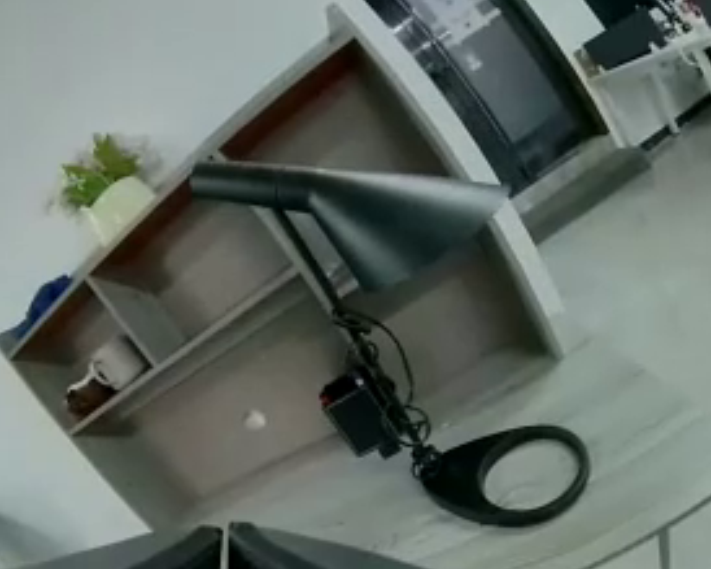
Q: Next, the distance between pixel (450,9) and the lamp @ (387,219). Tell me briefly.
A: Pixel (450,9) and the lamp @ (387,219) are 357.6 centimeters apart.
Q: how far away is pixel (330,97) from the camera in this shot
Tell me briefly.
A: Looking through the camera, pixel (330,97) is about 65.4 centimeters away.
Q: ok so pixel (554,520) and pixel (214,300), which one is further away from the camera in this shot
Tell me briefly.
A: Between pixel (214,300) and pixel (554,520), the one that lies farther from the camera is pixel (214,300).
